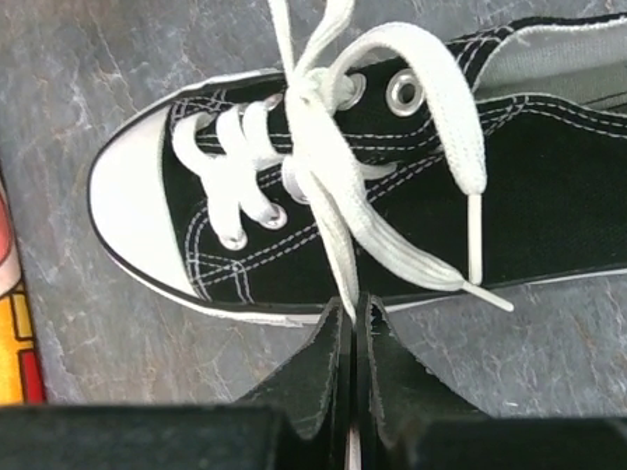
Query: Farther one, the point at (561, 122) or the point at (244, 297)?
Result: The point at (244, 297)
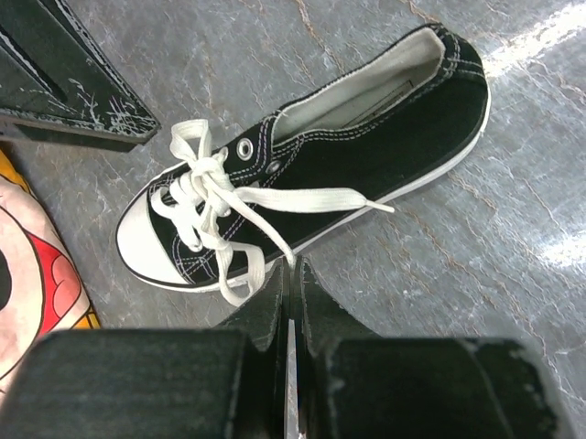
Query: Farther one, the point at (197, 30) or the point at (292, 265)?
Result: The point at (197, 30)
